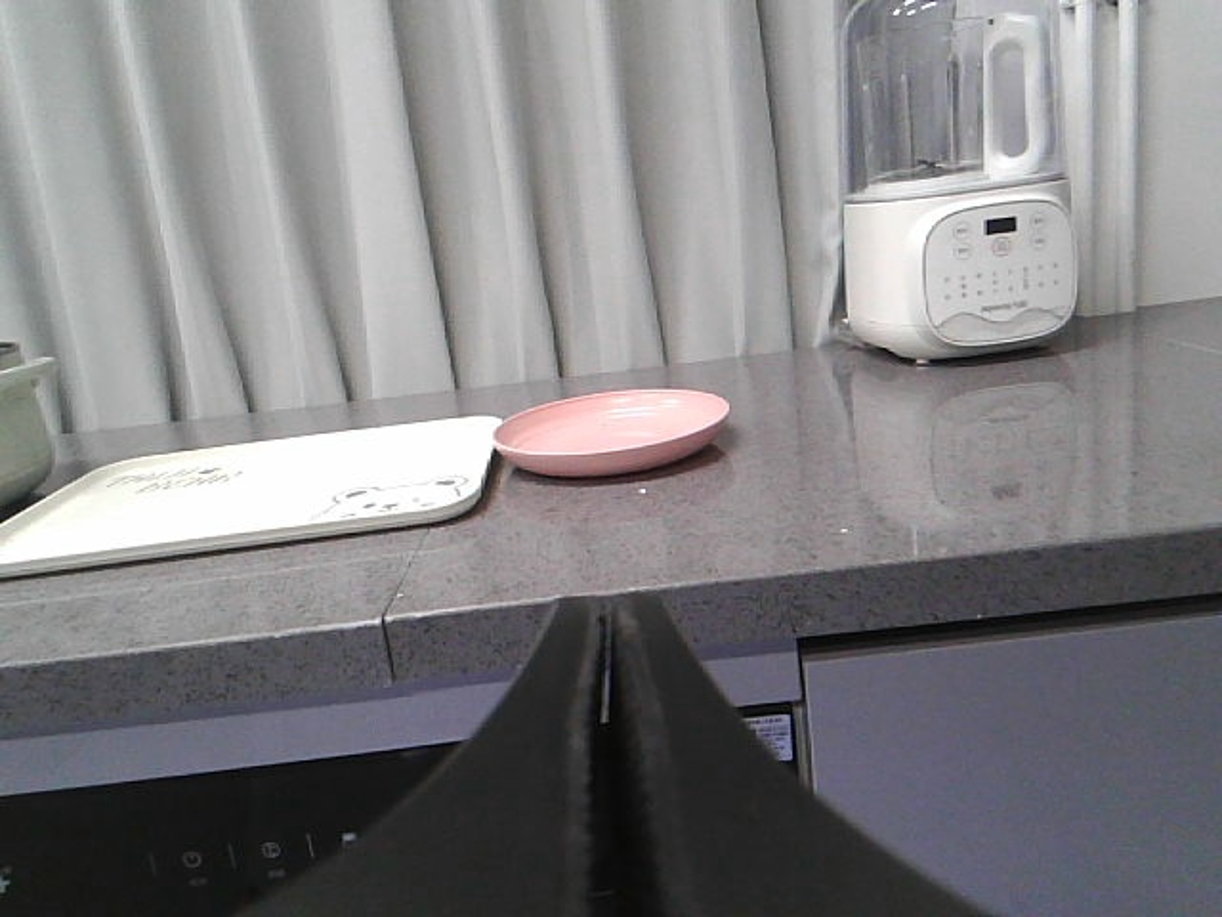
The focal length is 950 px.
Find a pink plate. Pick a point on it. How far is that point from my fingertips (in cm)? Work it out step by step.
Where the fingertips would meet: pixel (612, 665), depth ≈ 12.0 cm
Pink plate: pixel (600, 434), depth ≈ 83.0 cm
Forward = object depth - fingertip depth = 83.0 - 12.0 = 71.0 cm
Right of the fingertips ≈ -1.0 cm
Down from the fingertips ≈ -2.5 cm
Total distance = √(forward² + right² + down²) = √(71.0² + (-1.0)² + (-2.5)²) = 71.1 cm
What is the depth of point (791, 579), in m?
0.521
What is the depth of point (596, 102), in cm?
107.1
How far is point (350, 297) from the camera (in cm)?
114.0
